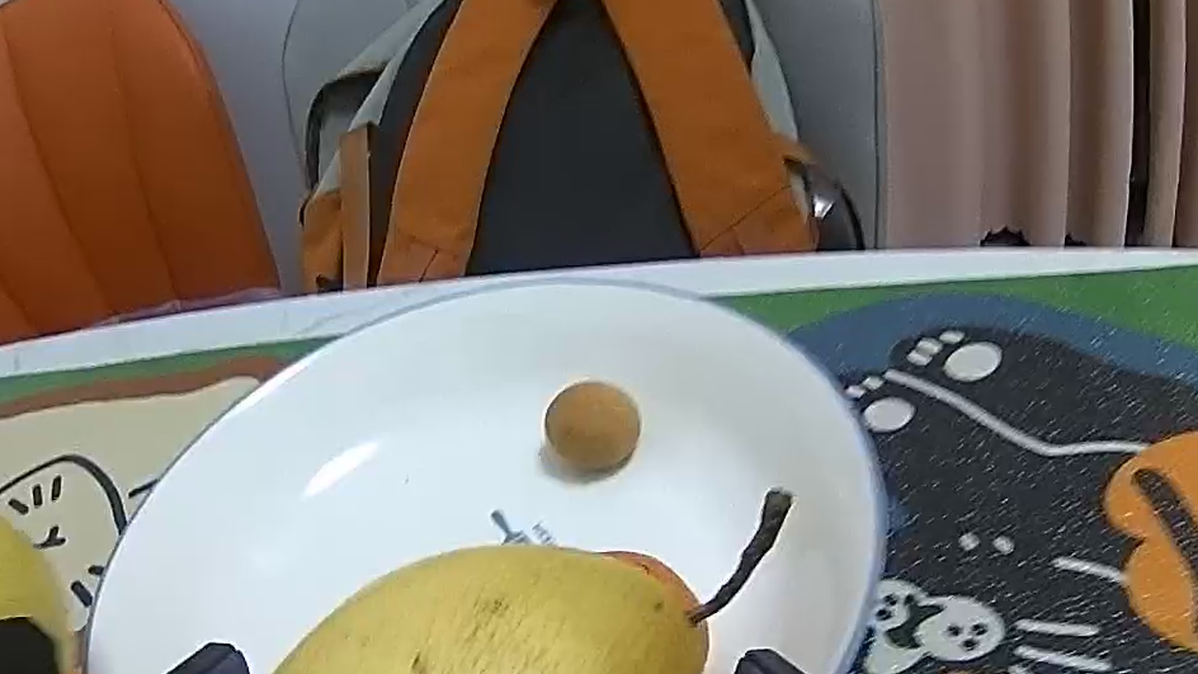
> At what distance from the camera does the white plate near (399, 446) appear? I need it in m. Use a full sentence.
The range from the camera to the white plate near (399, 446) is 0.301 m.
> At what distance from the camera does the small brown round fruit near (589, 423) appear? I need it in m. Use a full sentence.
The range from the camera to the small brown round fruit near (589, 423) is 0.269 m.
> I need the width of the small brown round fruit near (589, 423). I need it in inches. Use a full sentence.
The small brown round fruit near (589, 423) is roughly 1.1 in across.
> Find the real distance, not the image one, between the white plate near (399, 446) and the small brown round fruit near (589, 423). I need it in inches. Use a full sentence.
The segment joining the white plate near (399, 446) and the small brown round fruit near (589, 423) has a length of 2.6 in.
